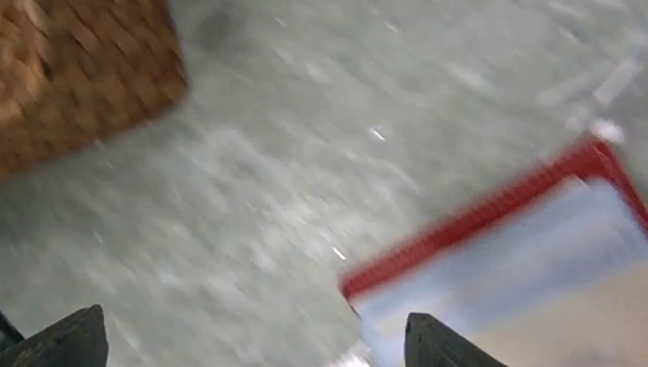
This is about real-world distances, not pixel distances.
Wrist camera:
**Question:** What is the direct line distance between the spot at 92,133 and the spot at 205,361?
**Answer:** roughly 11 centimetres

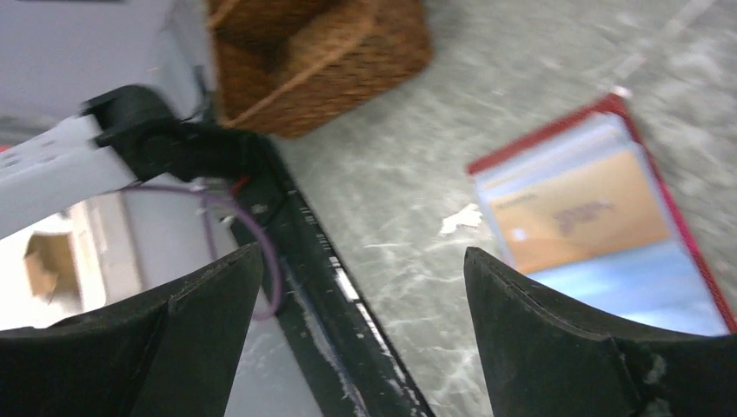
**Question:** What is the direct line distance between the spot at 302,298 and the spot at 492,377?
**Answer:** roughly 31 centimetres

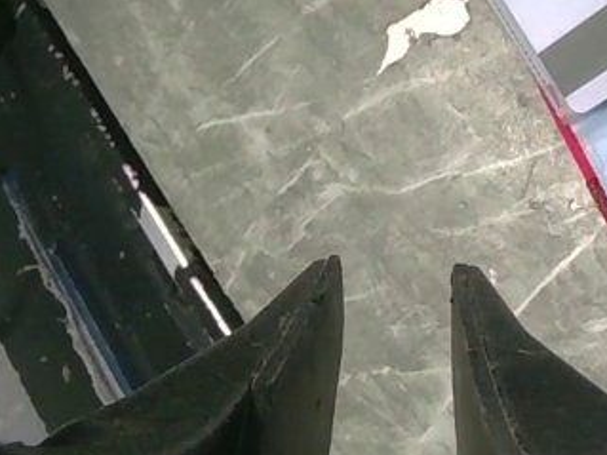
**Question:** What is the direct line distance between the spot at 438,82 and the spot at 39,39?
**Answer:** roughly 19 centimetres

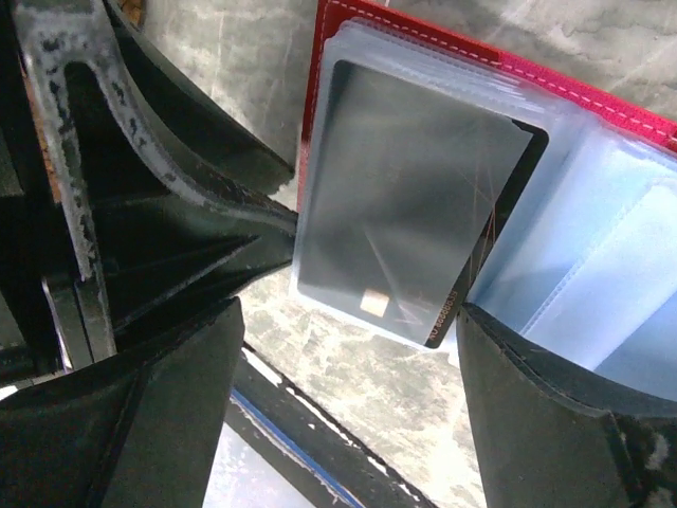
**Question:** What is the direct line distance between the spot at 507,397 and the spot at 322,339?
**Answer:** roughly 15 centimetres

